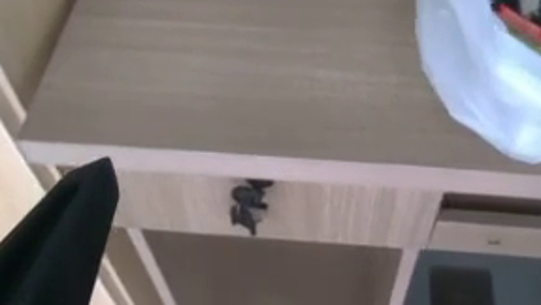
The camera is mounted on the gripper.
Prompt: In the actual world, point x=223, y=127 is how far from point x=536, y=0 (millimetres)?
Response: 229 mm

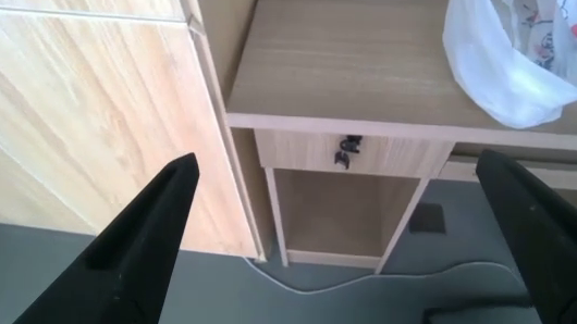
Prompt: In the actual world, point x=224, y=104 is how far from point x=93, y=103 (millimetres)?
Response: 192 mm

